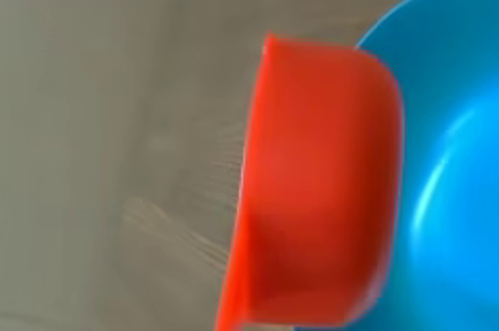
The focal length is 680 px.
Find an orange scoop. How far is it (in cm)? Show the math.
Position in the image: (311, 250)
Edge pixels: (238, 212), (391, 237)
Apparent span = √((391 − 238)² + (237 − 212)²) = 155 px
True span ≈ 3.0 cm
Depth = focal length × true span / apparent span = 680 × 3.0 / 155 = 13.2 cm
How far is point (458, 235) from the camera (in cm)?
32.1
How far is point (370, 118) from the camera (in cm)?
12.8
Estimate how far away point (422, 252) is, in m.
0.334
